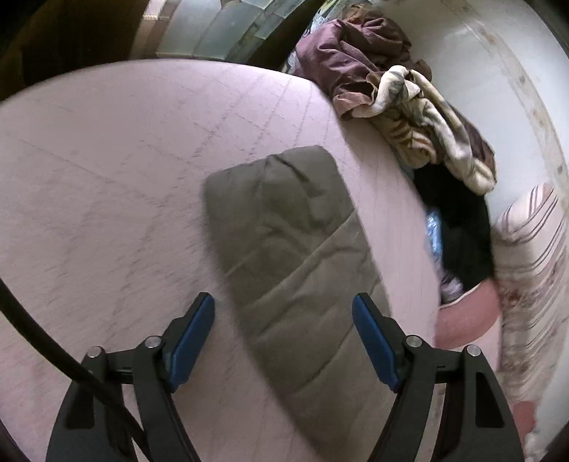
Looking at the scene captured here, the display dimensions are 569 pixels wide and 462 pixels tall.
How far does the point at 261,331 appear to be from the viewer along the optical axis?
5.04 inches

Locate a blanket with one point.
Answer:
[406,102]

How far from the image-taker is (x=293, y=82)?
0.269 metres

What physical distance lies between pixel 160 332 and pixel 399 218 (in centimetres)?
35.5

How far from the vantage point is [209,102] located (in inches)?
6.62

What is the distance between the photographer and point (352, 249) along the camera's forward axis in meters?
0.181

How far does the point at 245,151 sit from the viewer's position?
180 millimetres

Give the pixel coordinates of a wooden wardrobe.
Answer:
(67, 32)

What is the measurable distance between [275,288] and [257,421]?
0.098m

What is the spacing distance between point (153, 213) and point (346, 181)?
0.216m

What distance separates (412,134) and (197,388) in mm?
456

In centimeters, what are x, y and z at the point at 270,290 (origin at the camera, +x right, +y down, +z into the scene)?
(-0.8, 3.5, 13.1)

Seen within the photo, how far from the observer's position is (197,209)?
0.455ft

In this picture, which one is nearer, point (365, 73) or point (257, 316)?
point (257, 316)

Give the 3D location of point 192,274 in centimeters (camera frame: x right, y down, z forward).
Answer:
(-5.4, 2.6, 12.4)

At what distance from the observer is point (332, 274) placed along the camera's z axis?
156 mm

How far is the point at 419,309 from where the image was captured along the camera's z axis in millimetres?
334

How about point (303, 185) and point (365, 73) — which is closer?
point (303, 185)

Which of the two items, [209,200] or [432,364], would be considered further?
[209,200]
